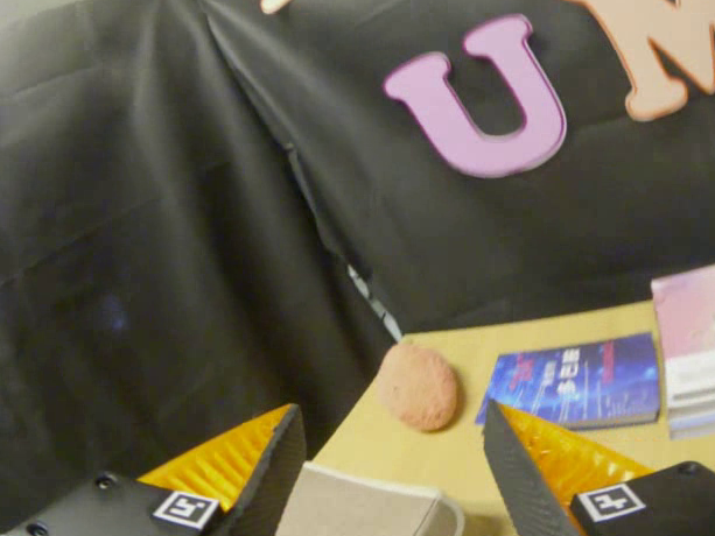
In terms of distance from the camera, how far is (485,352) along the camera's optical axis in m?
0.674

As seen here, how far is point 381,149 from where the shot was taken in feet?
2.521

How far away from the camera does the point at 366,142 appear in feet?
2.552

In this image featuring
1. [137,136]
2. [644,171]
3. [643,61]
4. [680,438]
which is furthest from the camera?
[137,136]

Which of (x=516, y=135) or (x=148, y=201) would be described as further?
(x=148, y=201)

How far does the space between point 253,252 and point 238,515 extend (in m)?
0.772

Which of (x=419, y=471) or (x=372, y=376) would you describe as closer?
(x=419, y=471)

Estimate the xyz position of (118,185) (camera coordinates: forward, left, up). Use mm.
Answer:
(644, 484, 182)

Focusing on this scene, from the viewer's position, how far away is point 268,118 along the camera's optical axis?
859 millimetres

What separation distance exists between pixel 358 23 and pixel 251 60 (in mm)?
324

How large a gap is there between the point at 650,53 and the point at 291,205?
2.639 ft

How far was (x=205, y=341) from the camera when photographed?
26.96 inches

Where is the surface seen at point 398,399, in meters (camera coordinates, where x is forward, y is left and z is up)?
(0.567, -0.060, -0.237)

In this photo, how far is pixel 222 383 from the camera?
0.683 m

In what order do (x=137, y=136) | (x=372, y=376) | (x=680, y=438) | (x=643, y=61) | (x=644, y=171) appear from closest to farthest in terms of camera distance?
(x=680, y=438), (x=643, y=61), (x=644, y=171), (x=137, y=136), (x=372, y=376)

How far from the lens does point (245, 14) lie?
2.357 feet

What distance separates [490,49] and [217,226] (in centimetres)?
65.2

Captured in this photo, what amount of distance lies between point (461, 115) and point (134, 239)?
2.195 ft

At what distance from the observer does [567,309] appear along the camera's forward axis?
0.744m

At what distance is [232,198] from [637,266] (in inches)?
33.87

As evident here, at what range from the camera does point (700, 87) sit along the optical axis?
0.341 metres

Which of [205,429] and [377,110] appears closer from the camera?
[205,429]

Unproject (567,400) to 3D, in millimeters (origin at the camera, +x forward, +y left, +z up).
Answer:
(432, -277, -209)
